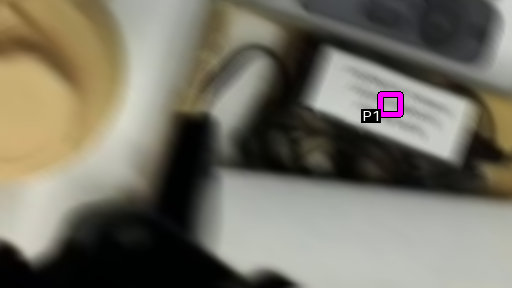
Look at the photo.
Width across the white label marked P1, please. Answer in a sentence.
The real width of the white label marked P1 is roughly 40 millimeters.
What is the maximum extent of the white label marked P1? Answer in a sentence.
The estimated length of the white label marked P1 is 101 millimeters.
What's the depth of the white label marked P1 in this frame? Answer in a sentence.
From where the picture was taken, the white label marked P1 is about 519 millimeters away.
